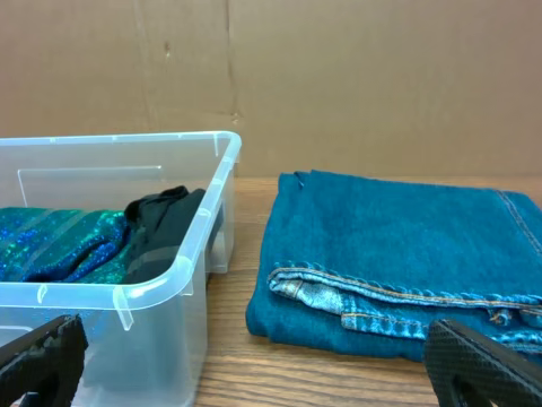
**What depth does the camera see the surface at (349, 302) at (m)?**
0.300

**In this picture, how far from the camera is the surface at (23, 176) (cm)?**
45.1

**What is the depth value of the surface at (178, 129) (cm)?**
61.8

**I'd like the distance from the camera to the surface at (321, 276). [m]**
0.308

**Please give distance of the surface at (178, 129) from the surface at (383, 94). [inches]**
13.2

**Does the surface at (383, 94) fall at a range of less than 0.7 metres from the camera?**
yes

